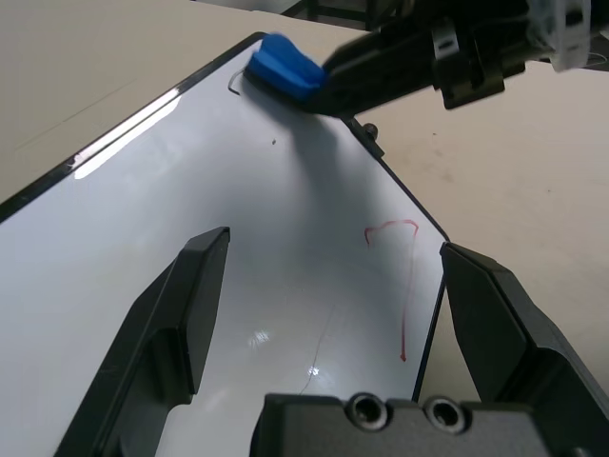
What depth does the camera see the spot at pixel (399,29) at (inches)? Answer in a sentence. The spot at pixel (399,29) is at a depth of 6.7 in.
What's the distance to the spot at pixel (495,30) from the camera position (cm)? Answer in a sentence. Relative to the camera, the spot at pixel (495,30) sits at a depth of 15.8 cm.
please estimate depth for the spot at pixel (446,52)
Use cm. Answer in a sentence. The camera sees the spot at pixel (446,52) at a depth of 15.3 cm.
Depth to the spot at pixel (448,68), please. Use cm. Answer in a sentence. Seen from the camera, the spot at pixel (448,68) lies at a depth of 15.6 cm.
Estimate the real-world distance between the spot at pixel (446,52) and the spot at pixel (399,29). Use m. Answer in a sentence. A straight line from the spot at pixel (446,52) to the spot at pixel (399,29) would be 0.029 m long.
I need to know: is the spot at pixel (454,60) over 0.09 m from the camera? Yes.
